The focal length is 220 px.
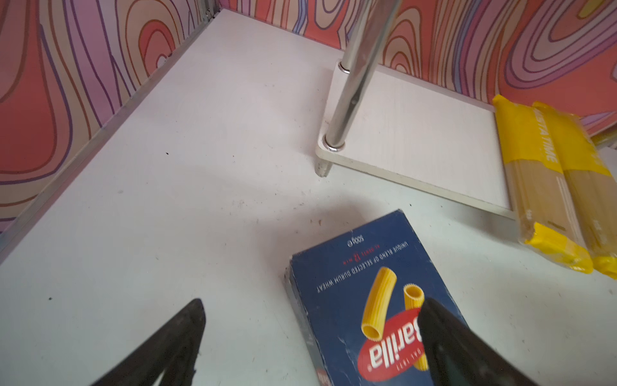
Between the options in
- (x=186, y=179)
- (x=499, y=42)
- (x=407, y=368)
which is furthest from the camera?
(x=499, y=42)

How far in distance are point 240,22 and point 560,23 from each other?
0.658 m

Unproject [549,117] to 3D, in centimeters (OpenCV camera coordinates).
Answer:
(42.7, -12.0, 38.6)

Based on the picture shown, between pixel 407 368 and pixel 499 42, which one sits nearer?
pixel 407 368

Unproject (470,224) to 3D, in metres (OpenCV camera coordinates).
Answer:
(0.260, 0.054, 0.351)

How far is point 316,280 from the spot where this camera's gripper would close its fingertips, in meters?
0.103

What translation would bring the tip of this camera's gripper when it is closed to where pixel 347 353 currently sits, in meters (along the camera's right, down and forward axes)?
(0.031, 0.073, 0.081)

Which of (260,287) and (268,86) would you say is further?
(268,86)

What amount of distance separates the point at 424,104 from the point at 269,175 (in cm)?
28.2

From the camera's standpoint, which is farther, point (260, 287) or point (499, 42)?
point (499, 42)

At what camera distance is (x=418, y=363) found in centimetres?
18.5

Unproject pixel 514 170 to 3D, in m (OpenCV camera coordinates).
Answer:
(0.295, -0.025, 0.312)

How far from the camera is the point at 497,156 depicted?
34.2cm

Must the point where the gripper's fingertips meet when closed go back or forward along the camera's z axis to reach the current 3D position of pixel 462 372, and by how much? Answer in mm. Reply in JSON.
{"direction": "back", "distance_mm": 26}

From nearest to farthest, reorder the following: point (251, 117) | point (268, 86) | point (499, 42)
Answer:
point (251, 117) < point (268, 86) < point (499, 42)

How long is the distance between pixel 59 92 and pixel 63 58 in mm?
41

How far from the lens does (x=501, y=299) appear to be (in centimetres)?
30.2

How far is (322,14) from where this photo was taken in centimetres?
49.4

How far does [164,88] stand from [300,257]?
34.6 cm

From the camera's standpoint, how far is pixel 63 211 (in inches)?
9.58

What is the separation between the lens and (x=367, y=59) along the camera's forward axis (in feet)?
0.609

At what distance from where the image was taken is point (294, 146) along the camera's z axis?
0.351 m

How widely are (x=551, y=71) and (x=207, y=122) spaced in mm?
742

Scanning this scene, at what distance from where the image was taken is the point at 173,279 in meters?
0.235

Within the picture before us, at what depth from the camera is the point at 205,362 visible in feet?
0.689

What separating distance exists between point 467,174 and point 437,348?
0.297 meters

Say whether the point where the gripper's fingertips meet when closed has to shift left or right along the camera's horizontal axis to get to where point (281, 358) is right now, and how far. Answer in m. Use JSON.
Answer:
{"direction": "left", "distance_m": 0.030}
